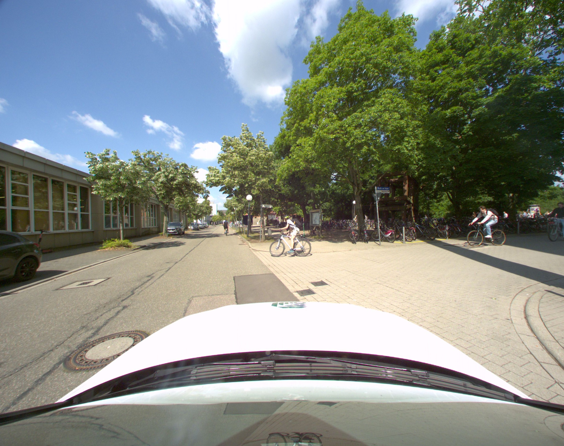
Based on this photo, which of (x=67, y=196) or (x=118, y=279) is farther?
(x=67, y=196)

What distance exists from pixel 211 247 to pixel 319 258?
7464 mm

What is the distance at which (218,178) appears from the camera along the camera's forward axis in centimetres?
2078

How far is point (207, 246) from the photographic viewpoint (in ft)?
43.8

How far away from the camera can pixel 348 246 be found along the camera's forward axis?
10.6 metres

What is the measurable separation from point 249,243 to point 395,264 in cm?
945

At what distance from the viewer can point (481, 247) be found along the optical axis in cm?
874

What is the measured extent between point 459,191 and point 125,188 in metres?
21.3

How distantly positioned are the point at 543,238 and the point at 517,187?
3.74 m

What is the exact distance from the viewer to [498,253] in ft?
24.5

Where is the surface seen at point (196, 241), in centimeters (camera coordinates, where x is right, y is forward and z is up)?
(-754, 1787, -162)

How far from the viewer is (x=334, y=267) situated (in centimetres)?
665

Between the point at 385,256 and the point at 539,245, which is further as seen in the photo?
the point at 539,245

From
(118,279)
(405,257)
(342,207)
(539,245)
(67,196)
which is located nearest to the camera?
(118,279)

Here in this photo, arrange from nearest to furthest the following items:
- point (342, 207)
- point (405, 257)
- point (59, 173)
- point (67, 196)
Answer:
1. point (405, 257)
2. point (59, 173)
3. point (67, 196)
4. point (342, 207)

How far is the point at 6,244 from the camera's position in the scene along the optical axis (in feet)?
17.3

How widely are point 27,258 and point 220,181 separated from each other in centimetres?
1584

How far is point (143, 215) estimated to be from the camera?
2539 centimetres

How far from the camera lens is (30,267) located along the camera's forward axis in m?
5.87

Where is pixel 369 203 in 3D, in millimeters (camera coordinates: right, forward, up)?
(17850, 44897, 3885)

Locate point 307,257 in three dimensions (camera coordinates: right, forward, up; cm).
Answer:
(88, 845, -143)

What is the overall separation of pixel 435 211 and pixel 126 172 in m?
43.6

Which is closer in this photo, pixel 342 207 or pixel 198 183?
pixel 198 183
